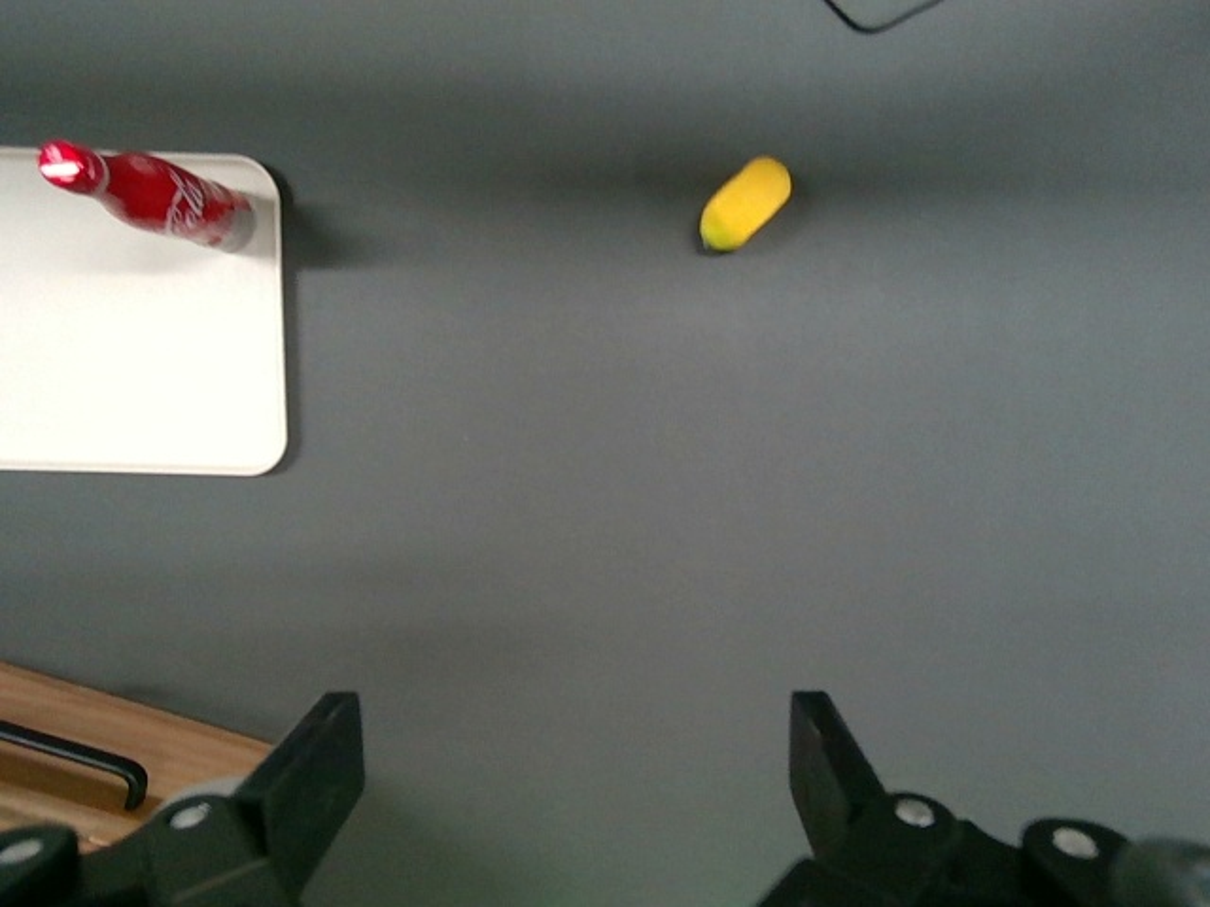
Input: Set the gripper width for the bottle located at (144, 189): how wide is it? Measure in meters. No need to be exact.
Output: Just about 0.05 meters.
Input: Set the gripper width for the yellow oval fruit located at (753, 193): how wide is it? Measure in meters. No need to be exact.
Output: Just about 0.04 meters.
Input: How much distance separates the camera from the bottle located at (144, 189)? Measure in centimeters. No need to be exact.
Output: That's 48 centimeters.
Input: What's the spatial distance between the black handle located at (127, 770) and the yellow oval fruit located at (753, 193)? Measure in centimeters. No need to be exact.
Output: It comes to 65 centimeters.
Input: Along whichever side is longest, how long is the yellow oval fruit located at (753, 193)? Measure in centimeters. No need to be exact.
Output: About 9 centimeters.
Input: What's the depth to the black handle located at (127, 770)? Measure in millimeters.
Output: That's 539 millimeters.
